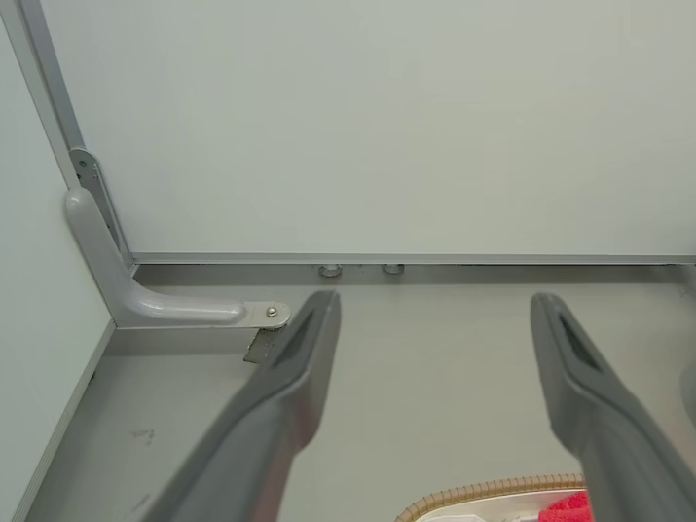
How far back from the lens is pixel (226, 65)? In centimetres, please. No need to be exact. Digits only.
57
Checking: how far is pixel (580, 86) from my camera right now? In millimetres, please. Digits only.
576
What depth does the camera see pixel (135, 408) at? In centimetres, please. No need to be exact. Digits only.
62
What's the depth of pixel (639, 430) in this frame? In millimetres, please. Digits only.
63
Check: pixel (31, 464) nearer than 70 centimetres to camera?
Yes.
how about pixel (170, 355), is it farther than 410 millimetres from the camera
Yes.
